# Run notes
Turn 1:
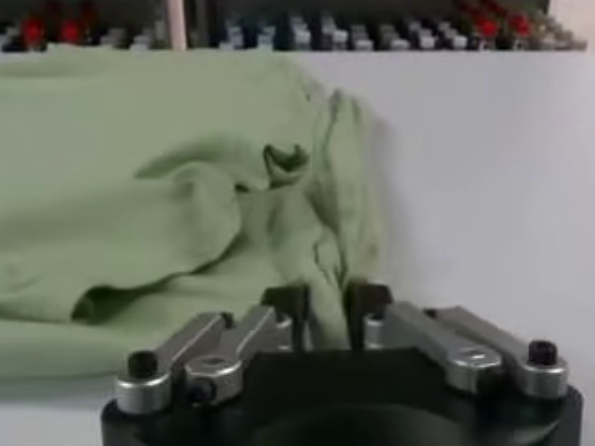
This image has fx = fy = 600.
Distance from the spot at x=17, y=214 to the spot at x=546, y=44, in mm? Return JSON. {"answer_mm": 1323}
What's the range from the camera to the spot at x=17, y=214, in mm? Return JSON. {"answer_mm": 270}
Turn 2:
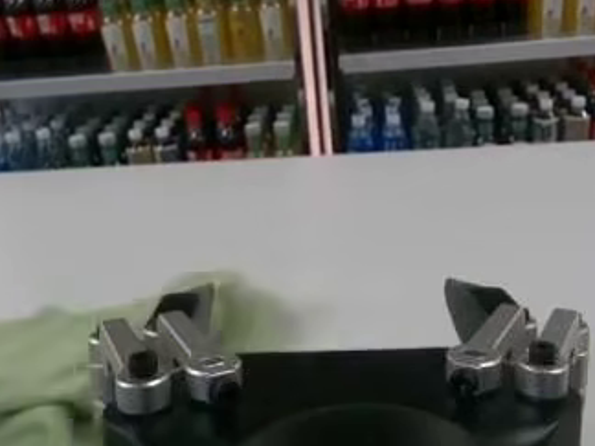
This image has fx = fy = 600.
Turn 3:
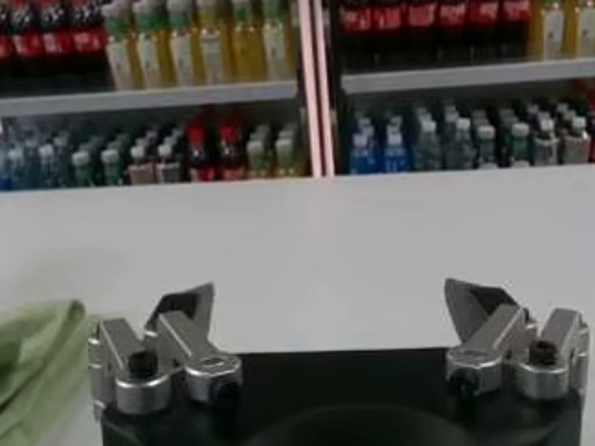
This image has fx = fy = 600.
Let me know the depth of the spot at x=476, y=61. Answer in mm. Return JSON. {"answer_mm": 1342}
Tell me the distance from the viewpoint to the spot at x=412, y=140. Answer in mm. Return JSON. {"answer_mm": 1458}
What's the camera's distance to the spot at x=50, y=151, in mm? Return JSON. {"answer_mm": 1519}
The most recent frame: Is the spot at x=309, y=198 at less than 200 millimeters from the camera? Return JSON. {"answer": false}
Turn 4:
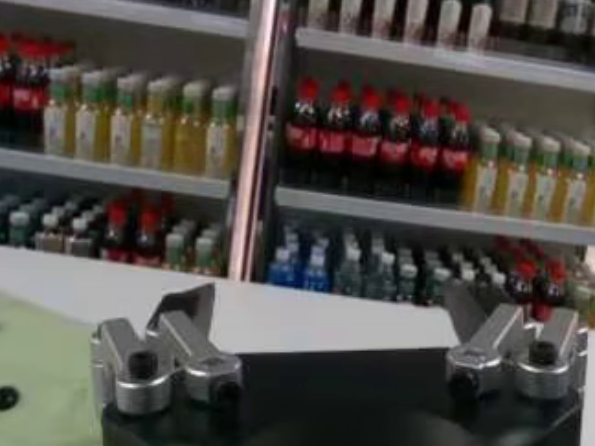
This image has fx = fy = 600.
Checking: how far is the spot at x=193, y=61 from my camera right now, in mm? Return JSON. {"answer_mm": 1624}
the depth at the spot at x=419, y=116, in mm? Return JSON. {"answer_mm": 1373}
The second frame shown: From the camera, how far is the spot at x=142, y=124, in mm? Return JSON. {"answer_mm": 1550}
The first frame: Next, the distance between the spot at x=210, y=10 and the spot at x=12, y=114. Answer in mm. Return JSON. {"answer_mm": 946}
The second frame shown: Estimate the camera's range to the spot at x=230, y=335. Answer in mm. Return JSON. {"answer_mm": 363}
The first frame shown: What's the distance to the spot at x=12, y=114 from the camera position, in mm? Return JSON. {"answer_mm": 376}
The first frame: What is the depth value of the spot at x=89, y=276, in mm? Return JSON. {"answer_mm": 242}
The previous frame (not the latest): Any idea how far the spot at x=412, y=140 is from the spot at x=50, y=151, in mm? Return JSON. {"answer_mm": 889}
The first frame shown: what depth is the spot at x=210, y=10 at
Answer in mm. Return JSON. {"answer_mm": 1244}
